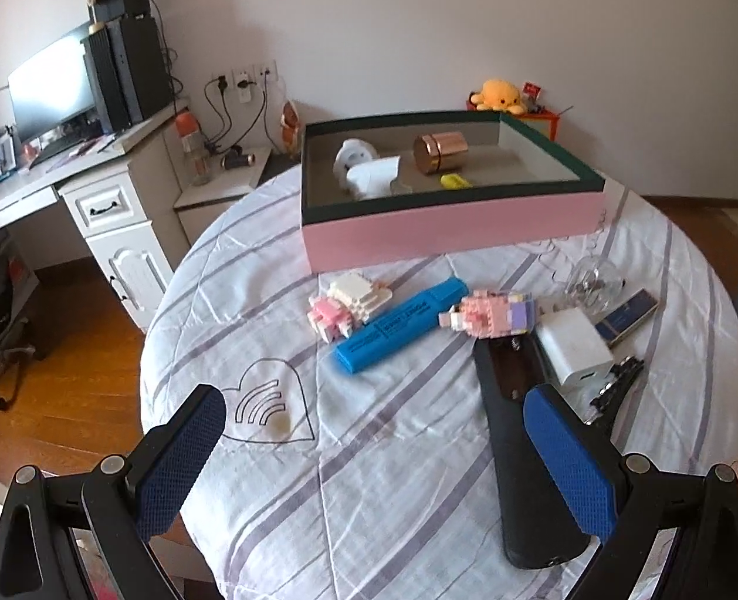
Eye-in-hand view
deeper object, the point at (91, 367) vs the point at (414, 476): The point at (91, 367).
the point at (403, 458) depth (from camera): 17.6 centimetres.
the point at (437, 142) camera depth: 37.3 centimetres.
